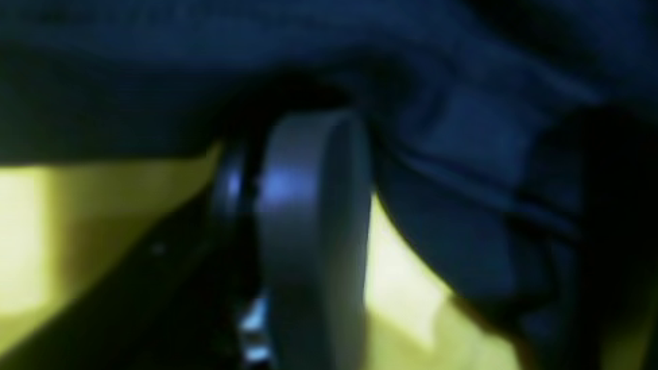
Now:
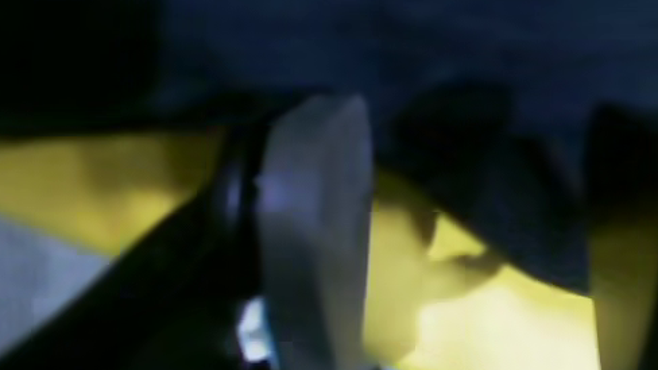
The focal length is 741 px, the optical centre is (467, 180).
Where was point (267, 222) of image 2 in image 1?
on the gripper
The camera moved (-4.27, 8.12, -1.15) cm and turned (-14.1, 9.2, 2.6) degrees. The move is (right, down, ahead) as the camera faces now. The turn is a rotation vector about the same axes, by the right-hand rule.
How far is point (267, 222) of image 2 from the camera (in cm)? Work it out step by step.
Same point in image 1: it moves with the camera, so can't triangulate
Depth by eye ≈ 8.5 cm
